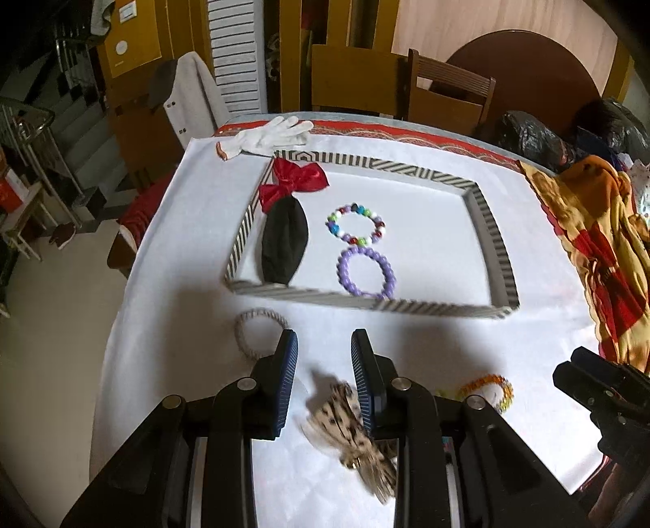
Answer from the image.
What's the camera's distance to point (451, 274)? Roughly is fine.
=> roughly 287mm
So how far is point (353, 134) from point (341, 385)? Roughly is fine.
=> roughly 463mm
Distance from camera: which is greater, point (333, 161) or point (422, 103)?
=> point (422, 103)
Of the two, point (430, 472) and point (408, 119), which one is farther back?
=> point (408, 119)
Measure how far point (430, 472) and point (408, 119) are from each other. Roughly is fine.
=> roughly 1001mm
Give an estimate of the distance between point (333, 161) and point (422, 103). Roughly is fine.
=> roughly 678mm
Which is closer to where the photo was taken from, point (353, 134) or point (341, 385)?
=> point (341, 385)
